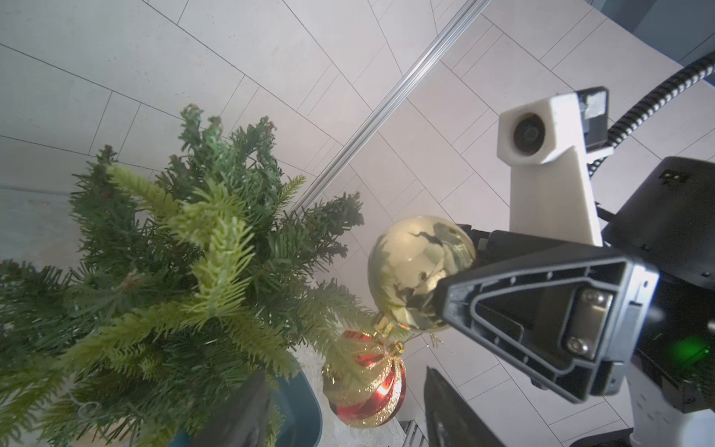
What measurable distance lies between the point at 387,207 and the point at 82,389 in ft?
2.231

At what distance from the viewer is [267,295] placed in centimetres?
17.3

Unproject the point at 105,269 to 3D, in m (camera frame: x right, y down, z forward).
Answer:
(-0.173, 0.025, 0.177)

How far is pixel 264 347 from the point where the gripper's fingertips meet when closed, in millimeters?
57

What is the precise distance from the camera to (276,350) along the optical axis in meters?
0.127

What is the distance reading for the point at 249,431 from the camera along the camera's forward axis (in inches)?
2.86

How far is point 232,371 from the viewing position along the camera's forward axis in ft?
0.617

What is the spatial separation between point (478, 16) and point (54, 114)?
0.899 metres

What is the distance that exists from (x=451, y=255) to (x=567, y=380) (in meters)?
0.078

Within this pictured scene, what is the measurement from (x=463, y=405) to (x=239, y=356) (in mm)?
179

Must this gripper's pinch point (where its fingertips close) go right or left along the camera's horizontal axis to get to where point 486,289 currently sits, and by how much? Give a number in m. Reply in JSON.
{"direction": "right", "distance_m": 0.064}

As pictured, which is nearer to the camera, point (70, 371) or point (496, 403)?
point (70, 371)

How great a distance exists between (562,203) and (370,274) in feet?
0.395

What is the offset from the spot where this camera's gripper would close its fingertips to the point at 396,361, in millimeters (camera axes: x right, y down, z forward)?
(35, 40, 92)

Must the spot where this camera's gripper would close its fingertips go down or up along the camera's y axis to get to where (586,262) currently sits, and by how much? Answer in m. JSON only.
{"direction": "up", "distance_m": 0.038}

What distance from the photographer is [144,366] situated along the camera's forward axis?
177 millimetres

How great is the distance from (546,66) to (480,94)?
14.3cm

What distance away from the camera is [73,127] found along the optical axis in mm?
381

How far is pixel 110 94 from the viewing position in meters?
0.376

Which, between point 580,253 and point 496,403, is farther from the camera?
point 496,403

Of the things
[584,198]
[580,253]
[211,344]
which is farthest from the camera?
[211,344]

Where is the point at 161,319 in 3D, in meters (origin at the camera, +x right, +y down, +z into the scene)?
(-0.094, 0.041, 0.125)

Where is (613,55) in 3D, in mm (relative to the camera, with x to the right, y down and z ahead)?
(579, -362, 547)

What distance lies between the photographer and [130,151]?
0.448 m

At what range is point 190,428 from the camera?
164 mm

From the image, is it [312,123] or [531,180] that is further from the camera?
[312,123]

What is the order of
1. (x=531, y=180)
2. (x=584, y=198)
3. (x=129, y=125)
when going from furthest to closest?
(x=129, y=125)
(x=531, y=180)
(x=584, y=198)
